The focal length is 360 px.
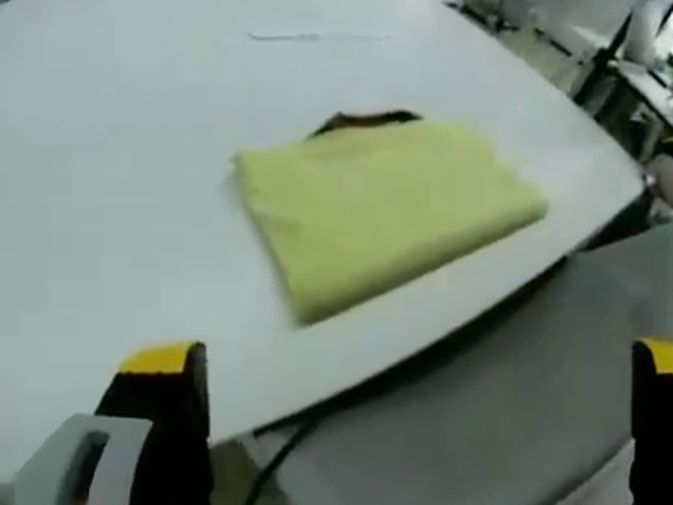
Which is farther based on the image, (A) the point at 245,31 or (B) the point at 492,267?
(A) the point at 245,31

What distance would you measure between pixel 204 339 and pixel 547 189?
0.50 m

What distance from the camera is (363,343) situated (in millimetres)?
301

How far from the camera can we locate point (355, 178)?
385 millimetres

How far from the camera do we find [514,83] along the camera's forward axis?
69.6 centimetres

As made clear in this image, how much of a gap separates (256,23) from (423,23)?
1.542 feet

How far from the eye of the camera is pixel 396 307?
32.6 centimetres

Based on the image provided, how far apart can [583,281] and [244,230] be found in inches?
14.23

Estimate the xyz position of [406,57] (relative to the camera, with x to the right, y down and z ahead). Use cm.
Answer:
(12.8, -38.7, 64.1)

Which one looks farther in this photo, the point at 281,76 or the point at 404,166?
the point at 281,76

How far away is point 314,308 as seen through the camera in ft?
0.98

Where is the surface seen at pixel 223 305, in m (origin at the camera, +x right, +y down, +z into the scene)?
(-0.096, 0.046, 0.296)

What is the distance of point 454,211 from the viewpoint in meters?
0.40

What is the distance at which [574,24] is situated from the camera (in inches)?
128.20

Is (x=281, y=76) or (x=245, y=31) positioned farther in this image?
(x=245, y=31)

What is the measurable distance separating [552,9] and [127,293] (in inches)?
212.92

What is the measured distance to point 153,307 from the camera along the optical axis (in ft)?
0.92

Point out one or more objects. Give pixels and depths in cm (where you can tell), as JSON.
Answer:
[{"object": "grey chair seat", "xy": [490, 425]}, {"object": "yellow garment", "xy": [379, 207], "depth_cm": 37.2}, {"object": "black cable", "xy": [259, 487]}, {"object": "tabletop", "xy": [62, 168]}, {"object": "dark strip", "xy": [365, 120], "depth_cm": 45.4}]
